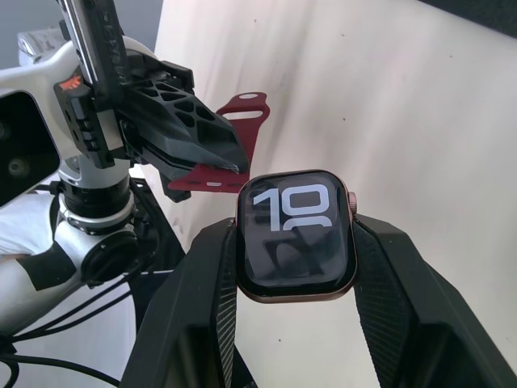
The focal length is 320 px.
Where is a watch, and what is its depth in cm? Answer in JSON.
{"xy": [296, 234], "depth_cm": 8.8}
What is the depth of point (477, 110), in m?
0.129
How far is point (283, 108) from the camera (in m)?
0.244
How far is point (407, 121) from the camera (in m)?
0.156
